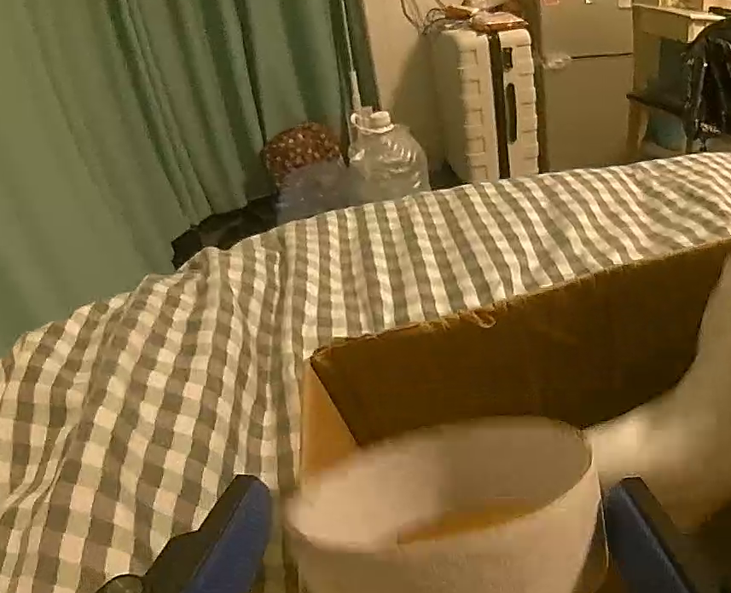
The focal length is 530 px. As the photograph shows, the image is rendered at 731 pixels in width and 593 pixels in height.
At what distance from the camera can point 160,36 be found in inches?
70.10

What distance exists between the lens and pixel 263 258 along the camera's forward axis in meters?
0.39

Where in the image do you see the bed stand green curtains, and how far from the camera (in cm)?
[74,19], 127.0 cm

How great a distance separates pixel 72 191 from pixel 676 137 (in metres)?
2.05

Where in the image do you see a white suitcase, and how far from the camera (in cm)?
(488, 100), 166.7 cm

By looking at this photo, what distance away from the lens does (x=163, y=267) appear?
1.79 metres

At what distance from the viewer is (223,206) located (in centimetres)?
223.7

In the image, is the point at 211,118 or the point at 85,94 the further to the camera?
the point at 211,118

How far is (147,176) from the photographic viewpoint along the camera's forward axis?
1.85m

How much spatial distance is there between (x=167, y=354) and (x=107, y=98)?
165.3 centimetres

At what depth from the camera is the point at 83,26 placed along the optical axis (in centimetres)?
135.2

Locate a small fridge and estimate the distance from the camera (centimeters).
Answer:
(586, 70), 165.8 centimeters

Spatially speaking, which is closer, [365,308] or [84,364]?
[84,364]

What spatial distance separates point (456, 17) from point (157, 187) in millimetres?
1297

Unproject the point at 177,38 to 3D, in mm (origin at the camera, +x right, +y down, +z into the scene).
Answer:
(-769, -1028, 1818)

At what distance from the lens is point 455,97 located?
1741 mm

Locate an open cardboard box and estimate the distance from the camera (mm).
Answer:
(526,351), 211 mm

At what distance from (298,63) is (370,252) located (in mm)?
1929

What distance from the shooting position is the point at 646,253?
13.15 inches

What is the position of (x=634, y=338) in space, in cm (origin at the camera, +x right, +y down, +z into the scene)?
(11.8, 1.7, 21.0)

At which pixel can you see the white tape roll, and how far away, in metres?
(449, 547), 0.081 metres

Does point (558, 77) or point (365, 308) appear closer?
point (365, 308)
